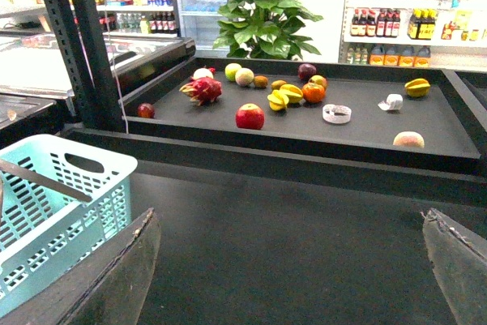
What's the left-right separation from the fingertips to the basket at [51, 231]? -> Looks like 284 millimetres left.
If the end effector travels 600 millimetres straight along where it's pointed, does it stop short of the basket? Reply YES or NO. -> NO
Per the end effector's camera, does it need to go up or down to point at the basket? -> I'd say down.
